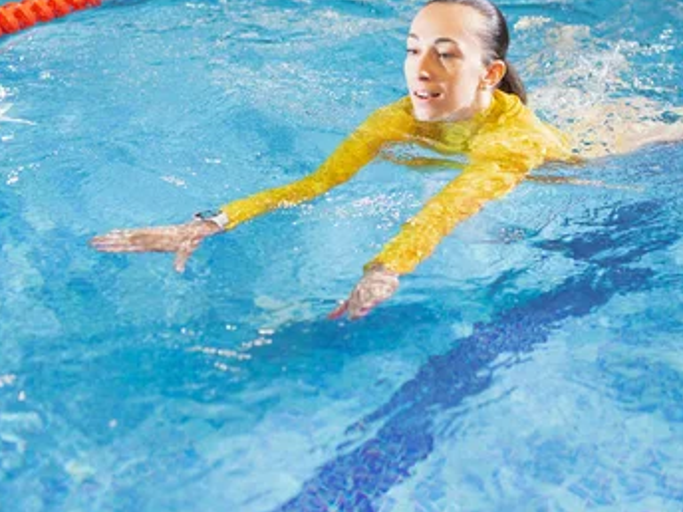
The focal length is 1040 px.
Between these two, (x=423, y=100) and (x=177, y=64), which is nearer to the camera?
(x=423, y=100)

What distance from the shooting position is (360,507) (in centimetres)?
230

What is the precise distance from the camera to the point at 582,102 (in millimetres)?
4186

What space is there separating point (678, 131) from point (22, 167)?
2367 mm

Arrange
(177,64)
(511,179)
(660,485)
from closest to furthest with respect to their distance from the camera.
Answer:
1. (660,485)
2. (511,179)
3. (177,64)

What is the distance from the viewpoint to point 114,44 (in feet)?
16.6

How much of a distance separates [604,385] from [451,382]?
39 centimetres

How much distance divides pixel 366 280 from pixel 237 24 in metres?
3.15

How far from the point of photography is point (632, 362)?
267 centimetres

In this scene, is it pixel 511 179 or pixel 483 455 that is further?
pixel 511 179

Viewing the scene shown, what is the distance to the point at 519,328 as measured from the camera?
2844mm

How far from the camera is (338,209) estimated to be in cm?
342

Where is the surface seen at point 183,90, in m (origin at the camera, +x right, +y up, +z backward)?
(-0.66, 0.70, -4.43)

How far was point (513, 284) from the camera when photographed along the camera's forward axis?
3.03 metres

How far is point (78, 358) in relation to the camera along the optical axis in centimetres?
278

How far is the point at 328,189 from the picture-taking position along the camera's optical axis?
10.5ft

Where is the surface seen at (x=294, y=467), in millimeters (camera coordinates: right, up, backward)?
(-105, -484, -2400)

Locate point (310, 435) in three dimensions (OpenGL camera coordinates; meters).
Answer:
(-0.07, -0.43, -2.49)

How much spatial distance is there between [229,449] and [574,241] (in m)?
1.35

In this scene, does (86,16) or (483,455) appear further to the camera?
(86,16)

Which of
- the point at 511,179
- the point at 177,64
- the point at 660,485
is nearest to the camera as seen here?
the point at 660,485

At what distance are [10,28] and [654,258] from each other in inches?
143

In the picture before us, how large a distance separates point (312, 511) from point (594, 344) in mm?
927
